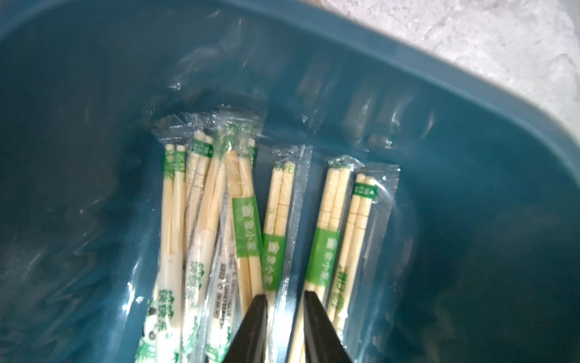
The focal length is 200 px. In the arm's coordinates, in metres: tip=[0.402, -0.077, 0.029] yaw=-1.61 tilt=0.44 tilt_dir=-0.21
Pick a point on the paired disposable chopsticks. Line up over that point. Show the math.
Paired disposable chopsticks: pixel (330, 220)
Where the gripper would land: (283, 290)
Offset right in the image ≈ 0.023 m
Offset up in the image ≈ 0.034 m
Image right, in the arm's axes = (cos(yaw), sin(yaw)) = (cos(-1.61), sin(-1.61)) = (-0.039, -0.999)
Image up, in the arm's axes = (-sin(yaw), cos(yaw)) = (0.999, -0.039)
Move = offset right * image right + offset up * image up = 0.023 * (-0.039, -0.999) + 0.034 * (0.999, -0.039) = (0.033, -0.024) m
Target = tip + move = (0.402, -0.077) + (0.033, -0.024) = (0.435, -0.101) m
Distance to move = sqrt(0.033^2 + (-0.024)^2) = 0.041 m
Lined up to begin with (within 0.02 m)? 0.041 >= 0.02, so no
